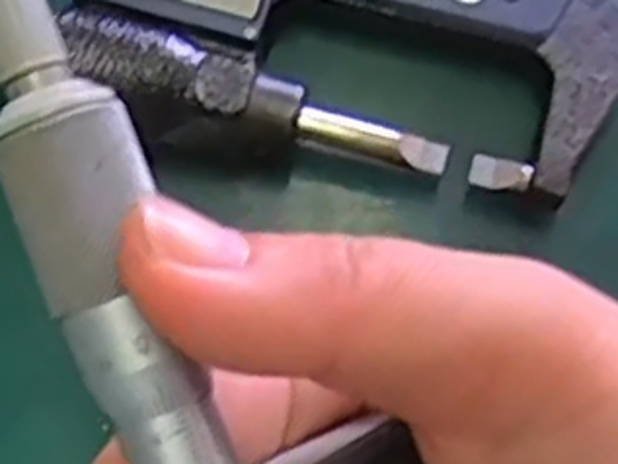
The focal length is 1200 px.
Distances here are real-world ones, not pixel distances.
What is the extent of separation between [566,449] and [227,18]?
12.2 cm

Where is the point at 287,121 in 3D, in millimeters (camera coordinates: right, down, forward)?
(-4, -21, 236)

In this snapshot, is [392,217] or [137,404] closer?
[137,404]

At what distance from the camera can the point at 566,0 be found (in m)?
0.250

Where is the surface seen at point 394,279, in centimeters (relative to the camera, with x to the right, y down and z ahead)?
(1.0, 0.6, 14.6)

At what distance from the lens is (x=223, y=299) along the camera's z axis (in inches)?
5.52

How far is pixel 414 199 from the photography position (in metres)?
0.250

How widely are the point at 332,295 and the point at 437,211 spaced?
4.32 inches

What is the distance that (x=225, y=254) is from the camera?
143 millimetres

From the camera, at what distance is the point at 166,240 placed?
140mm

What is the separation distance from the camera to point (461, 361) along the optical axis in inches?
5.77

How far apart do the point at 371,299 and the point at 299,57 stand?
0.123m

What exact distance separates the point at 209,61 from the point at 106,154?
0.086 meters

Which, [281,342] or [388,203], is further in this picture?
[388,203]

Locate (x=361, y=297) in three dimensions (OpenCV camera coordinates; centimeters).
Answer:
(0.6, 0.8, 14.4)

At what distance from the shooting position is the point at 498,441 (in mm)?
152

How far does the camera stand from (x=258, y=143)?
237mm

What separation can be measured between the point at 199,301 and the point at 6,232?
12.0 cm

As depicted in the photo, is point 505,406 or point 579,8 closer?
point 505,406

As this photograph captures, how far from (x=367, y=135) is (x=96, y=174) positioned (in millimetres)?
98

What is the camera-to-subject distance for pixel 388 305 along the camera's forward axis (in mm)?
145
